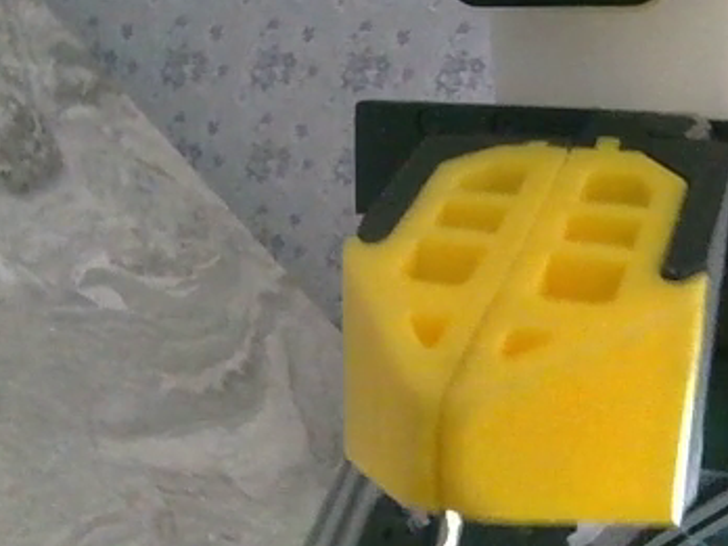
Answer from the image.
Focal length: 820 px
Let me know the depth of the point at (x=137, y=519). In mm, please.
Its depth is about 446mm.
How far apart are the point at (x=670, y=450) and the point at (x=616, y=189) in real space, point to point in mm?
It comes to 44mm.
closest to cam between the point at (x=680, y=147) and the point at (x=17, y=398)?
Should be the point at (x=680, y=147).
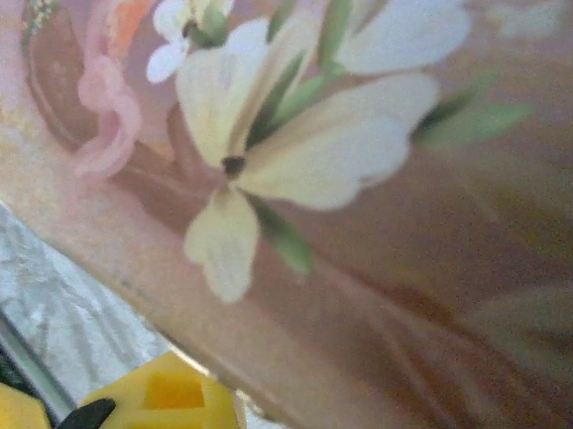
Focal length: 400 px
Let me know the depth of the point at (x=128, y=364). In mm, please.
Its depth is about 260mm.
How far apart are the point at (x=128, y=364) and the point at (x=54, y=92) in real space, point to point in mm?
It comes to 227mm.
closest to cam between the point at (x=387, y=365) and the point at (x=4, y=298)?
Should be the point at (x=387, y=365).
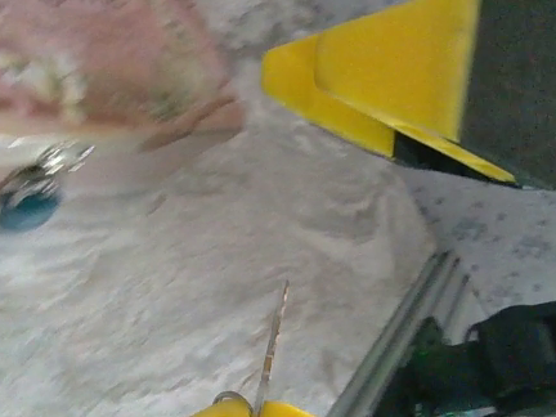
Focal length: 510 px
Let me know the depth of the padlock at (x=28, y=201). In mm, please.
Its depth is about 214mm.
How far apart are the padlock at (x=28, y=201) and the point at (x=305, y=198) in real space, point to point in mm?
It comes to 303mm.
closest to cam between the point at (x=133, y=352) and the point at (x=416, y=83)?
Should be the point at (x=416, y=83).
